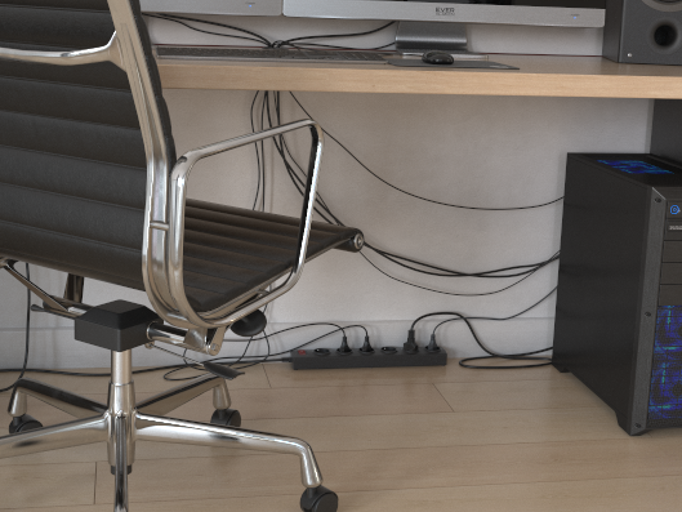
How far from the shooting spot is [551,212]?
281cm

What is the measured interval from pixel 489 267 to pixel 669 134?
54cm

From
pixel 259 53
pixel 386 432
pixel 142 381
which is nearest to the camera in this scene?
pixel 259 53

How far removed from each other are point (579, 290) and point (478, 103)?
0.50 meters

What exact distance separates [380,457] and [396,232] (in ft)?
2.23

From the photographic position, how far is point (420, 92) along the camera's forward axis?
2071 mm

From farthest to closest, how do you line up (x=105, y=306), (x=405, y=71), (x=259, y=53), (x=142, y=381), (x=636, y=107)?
1. (x=636, y=107)
2. (x=142, y=381)
3. (x=259, y=53)
4. (x=405, y=71)
5. (x=105, y=306)

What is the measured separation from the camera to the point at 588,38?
2725 mm

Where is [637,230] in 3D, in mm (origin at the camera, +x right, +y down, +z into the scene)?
(605, -53, 2326)

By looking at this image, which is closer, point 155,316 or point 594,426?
point 155,316

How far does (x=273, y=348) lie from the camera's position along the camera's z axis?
275cm

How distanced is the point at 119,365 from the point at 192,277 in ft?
0.81

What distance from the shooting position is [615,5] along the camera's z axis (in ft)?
8.40

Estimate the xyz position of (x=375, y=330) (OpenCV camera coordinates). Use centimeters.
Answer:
(8, 18, 279)

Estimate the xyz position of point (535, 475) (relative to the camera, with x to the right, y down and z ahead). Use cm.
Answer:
(37, 41, 218)

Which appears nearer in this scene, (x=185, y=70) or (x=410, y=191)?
(x=185, y=70)

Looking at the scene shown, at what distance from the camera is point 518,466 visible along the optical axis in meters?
2.22

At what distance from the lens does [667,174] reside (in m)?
2.41

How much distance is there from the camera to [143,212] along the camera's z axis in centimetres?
166

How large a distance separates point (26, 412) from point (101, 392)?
32cm

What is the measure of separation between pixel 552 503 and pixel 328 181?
97cm

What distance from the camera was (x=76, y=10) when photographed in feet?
5.23

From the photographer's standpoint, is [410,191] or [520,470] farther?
[410,191]
